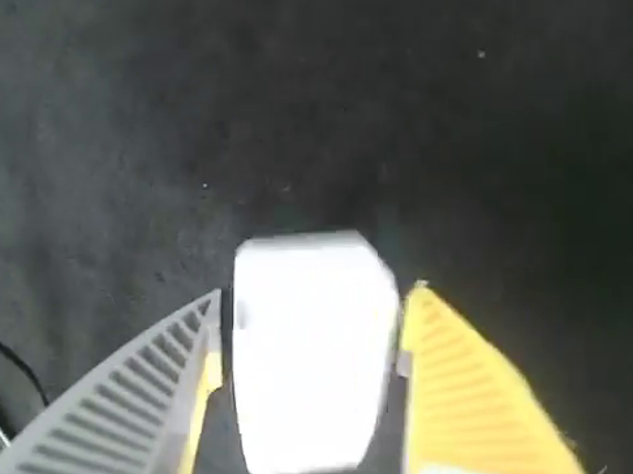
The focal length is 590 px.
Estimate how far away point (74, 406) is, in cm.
9.2
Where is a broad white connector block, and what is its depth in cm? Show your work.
Pixel: (315, 296)
Endpoints: (315, 235), (315, 472)
Apparent size = 472 - 235 = 237 px
Physical size ≈ 4.9 cm
Distance from the camera = focal length × physical size / apparent size = 590 × 4.9 / 237 = 12.2 cm
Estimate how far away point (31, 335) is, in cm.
16.3
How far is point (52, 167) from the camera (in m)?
0.147
